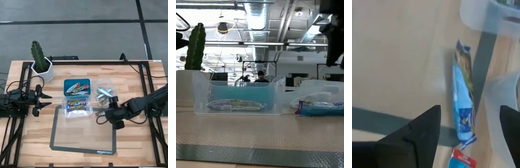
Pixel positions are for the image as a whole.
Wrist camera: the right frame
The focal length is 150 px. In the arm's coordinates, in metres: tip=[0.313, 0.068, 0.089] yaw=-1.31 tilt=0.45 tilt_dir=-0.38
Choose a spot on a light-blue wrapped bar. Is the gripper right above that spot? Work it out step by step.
Light-blue wrapped bar: pixel (463, 101)
Where the gripper would land: (442, 98)
Offset right in the picture: about 0.021 m
Offset up in the picture: about -0.002 m
Picture right, in the arm's axes = (cos(yaw), sin(yaw)) = (cos(-1.31), sin(-1.31)) = (0.258, -0.966)
Picture up, in the arm's axes = (-sin(yaw), cos(yaw)) = (0.966, 0.258)
Move = offset right * picture right + offset up * picture up = 0.021 * (0.258, -0.966) + (-0.002) * (0.966, 0.258) = (0.003, -0.021) m
Goal = tip + move = (0.313, 0.068) + (0.003, -0.021) = (0.316, 0.047) m
Length of the move = sqrt(0.003^2 + (-0.021)^2) = 0.021 m
Lined up (within 0.02 m)? 0.021 >= 0.02, so no
